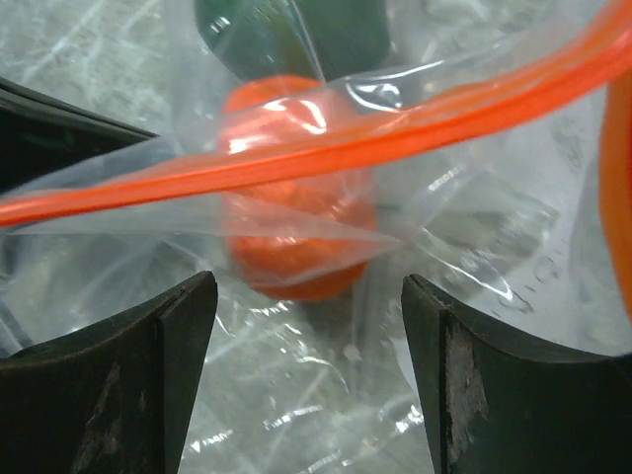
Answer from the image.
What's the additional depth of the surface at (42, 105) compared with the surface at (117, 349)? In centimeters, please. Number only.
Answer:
7.2
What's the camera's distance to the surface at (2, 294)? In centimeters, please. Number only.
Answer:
24.8
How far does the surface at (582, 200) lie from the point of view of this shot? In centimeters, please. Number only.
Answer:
15.0
